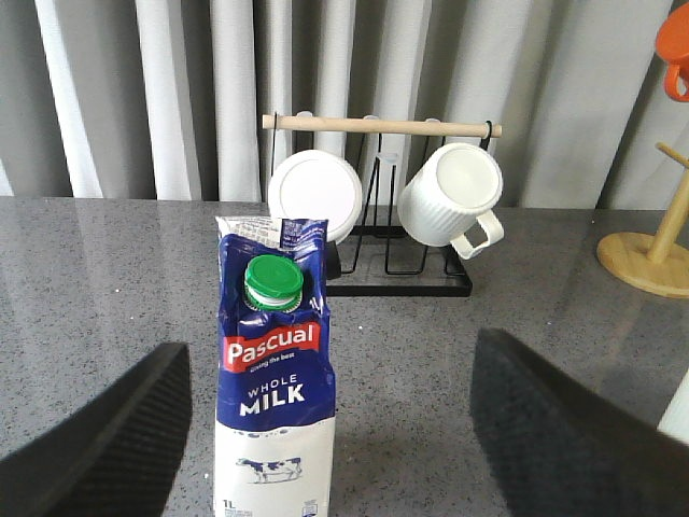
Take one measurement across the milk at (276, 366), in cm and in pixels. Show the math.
Real span ≈ 6.1 cm
Endpoints: (219, 366), (332, 367)
Span in the image = √((332 - 219)² + (367 - 366)²) = 113 px
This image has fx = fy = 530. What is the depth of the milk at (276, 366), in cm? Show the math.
Distance = focal length · real span / span in the image = 530 · 6.1 / 113 = 28.6 cm
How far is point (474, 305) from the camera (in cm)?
57.4
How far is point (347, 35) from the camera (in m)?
0.61
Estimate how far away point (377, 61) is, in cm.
65.9
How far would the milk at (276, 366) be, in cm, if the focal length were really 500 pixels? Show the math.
Distance = focal length · real span / span in the image = 500 · 6.1 / 113 = 27.0 cm
